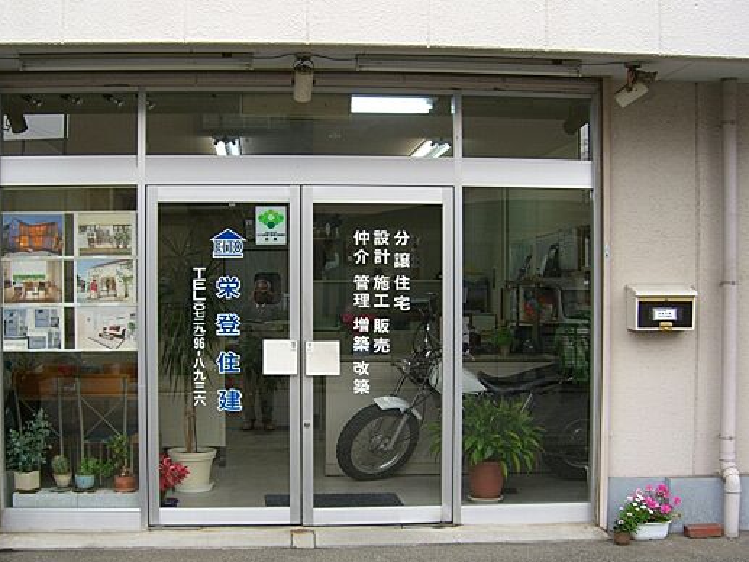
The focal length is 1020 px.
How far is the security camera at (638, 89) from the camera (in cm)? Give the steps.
Endpoints: (641, 68), (621, 108)
Physical size ≈ 25.2 cm
Size in pixels = √((641 - 621)² + (108 - 68)²) = 45 px
Distance from the camera = focal length · physical size / size in pixels = 1020 · 25.2 / 45 = 571.2 cm
